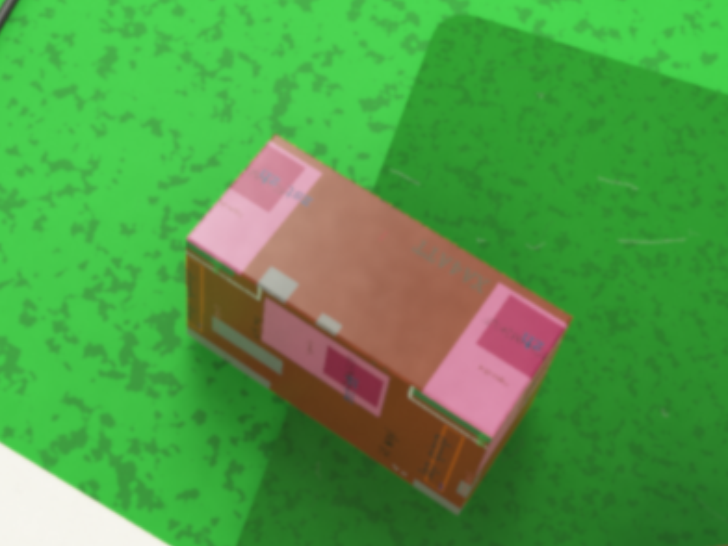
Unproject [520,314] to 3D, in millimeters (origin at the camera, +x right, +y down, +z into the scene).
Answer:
(48, 13, 474)

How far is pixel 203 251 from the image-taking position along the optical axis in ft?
1.559

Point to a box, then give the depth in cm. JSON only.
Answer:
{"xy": [368, 320], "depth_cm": 46.8}

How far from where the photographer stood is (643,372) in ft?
1.797

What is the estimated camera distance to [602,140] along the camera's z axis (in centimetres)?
59.2

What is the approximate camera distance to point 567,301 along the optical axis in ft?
1.830

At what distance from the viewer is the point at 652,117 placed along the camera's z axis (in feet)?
1.965

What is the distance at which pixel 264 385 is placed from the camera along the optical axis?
1.738ft

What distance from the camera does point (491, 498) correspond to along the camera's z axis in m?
0.521

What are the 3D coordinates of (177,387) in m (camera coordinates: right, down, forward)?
(-0.064, 0.039, 0.531)

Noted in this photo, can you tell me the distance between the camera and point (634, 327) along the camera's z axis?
55.6 centimetres
